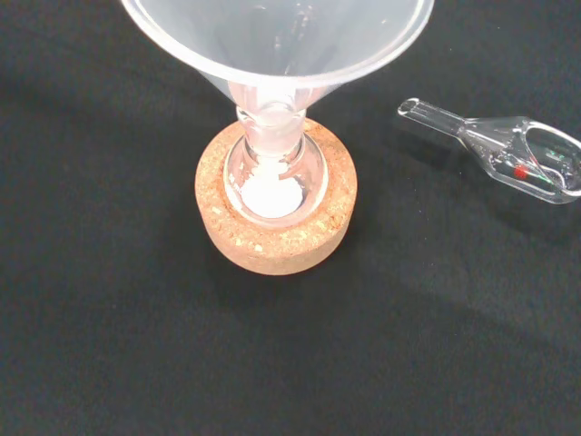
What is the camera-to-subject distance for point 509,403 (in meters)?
0.260

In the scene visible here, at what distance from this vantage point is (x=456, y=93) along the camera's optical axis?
32.9 centimetres

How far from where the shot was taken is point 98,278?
0.275 meters

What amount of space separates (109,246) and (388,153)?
0.157 metres

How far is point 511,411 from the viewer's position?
0.258 metres

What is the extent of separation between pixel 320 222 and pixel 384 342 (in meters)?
0.067

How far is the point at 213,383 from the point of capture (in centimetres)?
25.8

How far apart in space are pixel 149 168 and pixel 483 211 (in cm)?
18.1

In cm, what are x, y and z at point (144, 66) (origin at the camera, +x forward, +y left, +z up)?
(32.7, 8.7, 8.9)

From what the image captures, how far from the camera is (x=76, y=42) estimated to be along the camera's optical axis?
0.332 meters

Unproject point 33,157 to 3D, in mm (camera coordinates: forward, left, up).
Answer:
(300, 139, 33)

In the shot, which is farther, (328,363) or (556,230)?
(556,230)

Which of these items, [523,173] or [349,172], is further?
[523,173]

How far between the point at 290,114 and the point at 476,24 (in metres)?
0.211

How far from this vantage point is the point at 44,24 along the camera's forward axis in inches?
13.24

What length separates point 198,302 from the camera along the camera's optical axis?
0.272m

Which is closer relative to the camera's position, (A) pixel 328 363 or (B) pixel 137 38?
(A) pixel 328 363

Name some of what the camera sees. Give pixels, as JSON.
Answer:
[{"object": "small glass scoop", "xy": [508, 155]}]
